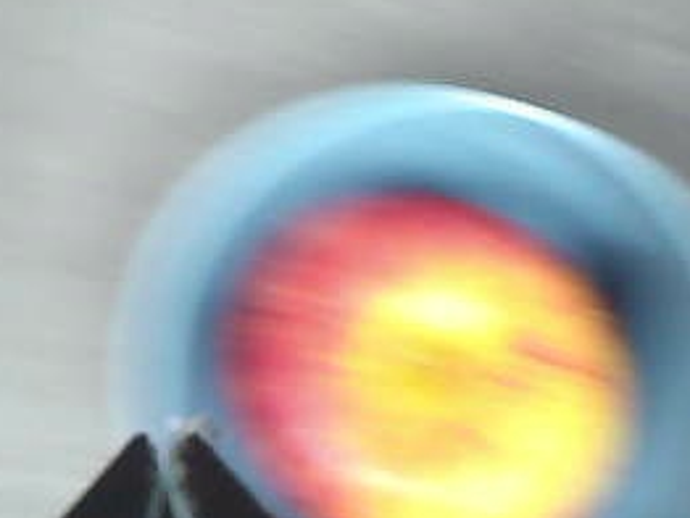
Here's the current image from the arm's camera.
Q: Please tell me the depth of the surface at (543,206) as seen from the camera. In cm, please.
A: 28.8 cm
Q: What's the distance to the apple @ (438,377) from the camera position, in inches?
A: 9.3 in
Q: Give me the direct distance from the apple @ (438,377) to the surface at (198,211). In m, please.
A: 0.104 m
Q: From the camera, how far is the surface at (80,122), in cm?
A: 32.4 cm
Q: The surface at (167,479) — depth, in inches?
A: 4.5 in
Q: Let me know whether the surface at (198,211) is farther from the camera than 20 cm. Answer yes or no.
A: yes
